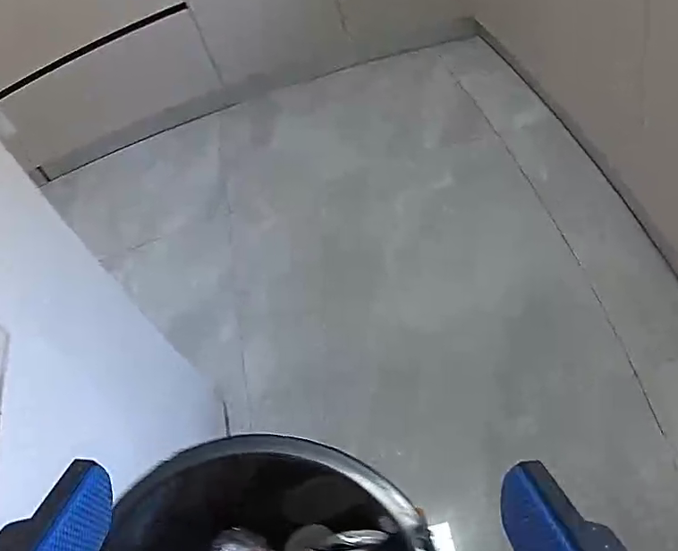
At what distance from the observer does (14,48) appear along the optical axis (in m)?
1.414

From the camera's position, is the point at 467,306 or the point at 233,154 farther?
the point at 233,154

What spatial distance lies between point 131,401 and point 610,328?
92.1cm

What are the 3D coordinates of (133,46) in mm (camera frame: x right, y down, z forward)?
(-637, -742, 1555)

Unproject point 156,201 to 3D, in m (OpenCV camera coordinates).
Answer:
(-0.554, -0.231, 1.606)

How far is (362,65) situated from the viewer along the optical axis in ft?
5.935

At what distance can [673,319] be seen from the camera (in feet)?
3.334

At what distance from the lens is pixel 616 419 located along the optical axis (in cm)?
92.8

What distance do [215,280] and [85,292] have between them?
650mm

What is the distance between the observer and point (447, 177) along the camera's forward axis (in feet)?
4.570

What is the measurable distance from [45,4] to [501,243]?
1.459 meters

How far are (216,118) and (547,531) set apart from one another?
73.59 inches

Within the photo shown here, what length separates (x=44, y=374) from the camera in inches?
21.63

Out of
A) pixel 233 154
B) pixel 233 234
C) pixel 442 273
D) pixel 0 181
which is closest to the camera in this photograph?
pixel 0 181

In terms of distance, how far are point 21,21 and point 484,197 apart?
4.761 ft

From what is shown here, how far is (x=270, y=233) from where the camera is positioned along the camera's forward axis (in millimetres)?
1411

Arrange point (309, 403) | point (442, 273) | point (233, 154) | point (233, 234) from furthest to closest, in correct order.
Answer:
point (233, 154) → point (233, 234) → point (442, 273) → point (309, 403)

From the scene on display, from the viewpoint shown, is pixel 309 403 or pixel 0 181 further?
pixel 309 403

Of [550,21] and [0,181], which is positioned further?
[550,21]

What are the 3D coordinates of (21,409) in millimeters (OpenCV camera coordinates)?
(-327, 134, 486)

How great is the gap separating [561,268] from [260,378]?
2.312ft

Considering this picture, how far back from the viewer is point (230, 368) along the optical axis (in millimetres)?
1186

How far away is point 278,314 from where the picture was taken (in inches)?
49.17
